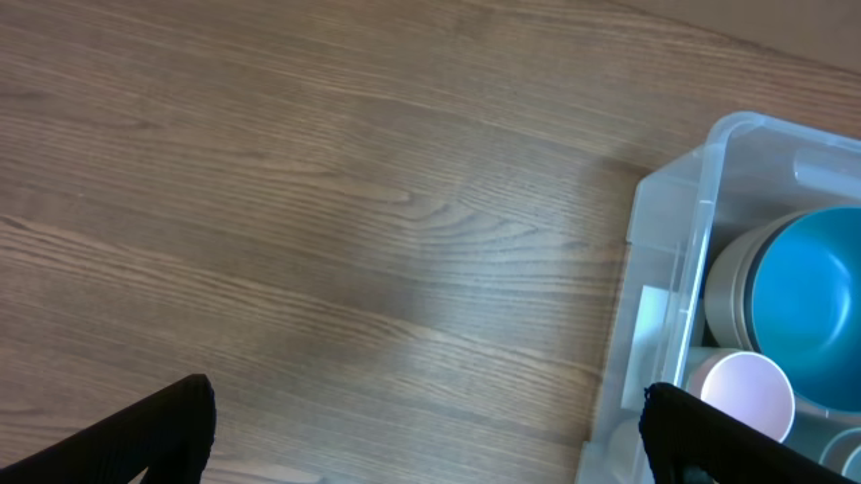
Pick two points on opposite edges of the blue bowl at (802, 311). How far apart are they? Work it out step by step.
Actual span ~ 15.8 cm
Edges: (803, 217), (803, 397)
Span in pixels = 397 - 217 = 180 px
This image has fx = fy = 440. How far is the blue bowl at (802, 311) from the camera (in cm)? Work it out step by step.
Distance = focal length * actual span / span in pixels = 440 * 15.8 / 180 = 38.6 cm
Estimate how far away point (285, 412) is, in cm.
41.6
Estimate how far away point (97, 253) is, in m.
0.413
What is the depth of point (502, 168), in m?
0.442
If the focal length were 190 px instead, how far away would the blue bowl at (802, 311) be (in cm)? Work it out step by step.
Distance = focal length * actual span / span in pixels = 190 * 15.8 / 180 = 16.7 cm
